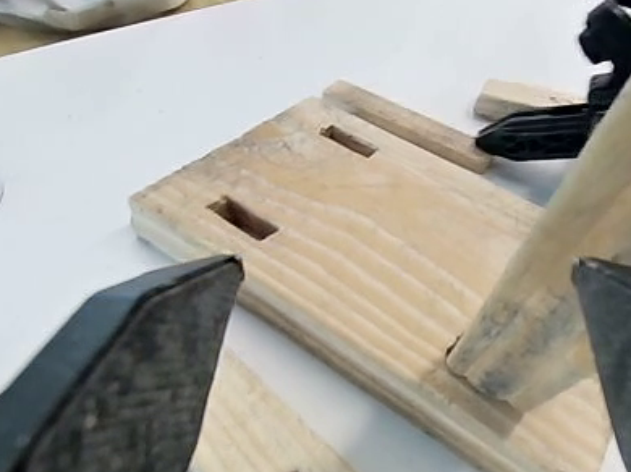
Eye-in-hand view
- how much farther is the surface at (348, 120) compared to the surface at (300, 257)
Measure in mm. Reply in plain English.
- Roughly 81mm.
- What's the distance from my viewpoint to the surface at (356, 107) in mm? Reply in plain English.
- The surface at (356, 107) sits about 328mm away.
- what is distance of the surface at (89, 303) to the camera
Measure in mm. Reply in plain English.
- The surface at (89, 303) sits about 73mm away.
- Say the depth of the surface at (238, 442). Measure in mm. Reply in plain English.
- 174mm.
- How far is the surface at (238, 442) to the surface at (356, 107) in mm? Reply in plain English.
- Roughly 226mm.
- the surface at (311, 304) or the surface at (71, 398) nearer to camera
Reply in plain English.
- The surface at (71, 398) is closer to the camera.
